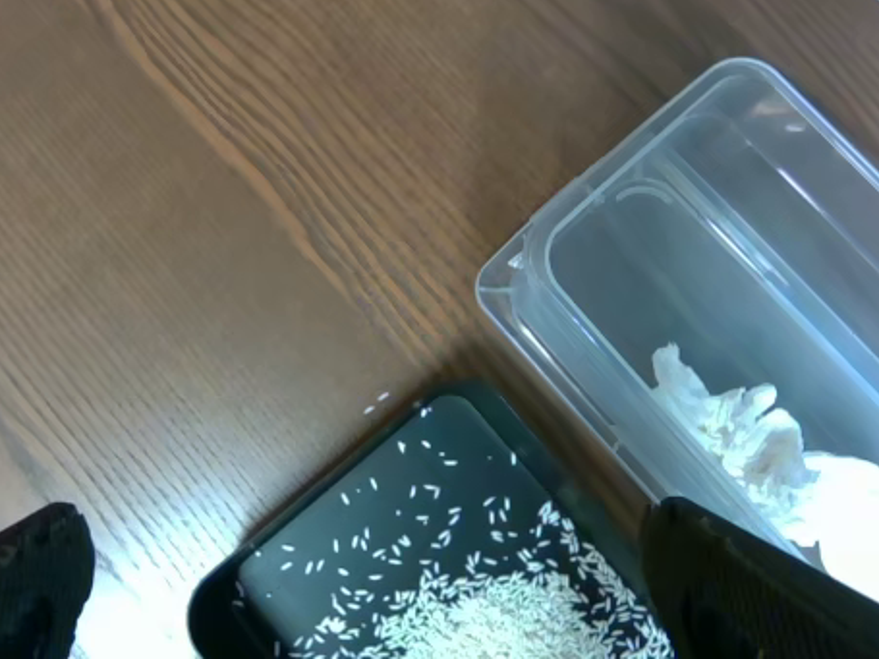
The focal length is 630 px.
Relative to the gripper, how far over to the left or right is the white tissue located at <823, 493> in cm? A rough figure will do. Use a full sentence.
The lateral shift required before the jaws line up with the white tissue located at <823, 493> is 22 centimeters to the right.

how far do the fingers have to go forward to get to the white tissue located at <823, 493>
Report lengths in cm. A rough figure will do. Use a full sentence.
Moving straight along its axis, the tool tip reaches the level of the white tissue located at <823, 493> after 16 centimeters.

